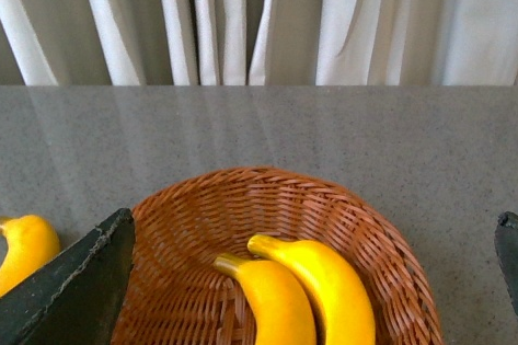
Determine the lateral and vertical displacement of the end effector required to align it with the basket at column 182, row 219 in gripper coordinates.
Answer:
90 millimetres left and 182 millimetres down
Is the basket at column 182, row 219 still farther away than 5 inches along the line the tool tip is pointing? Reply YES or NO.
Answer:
YES
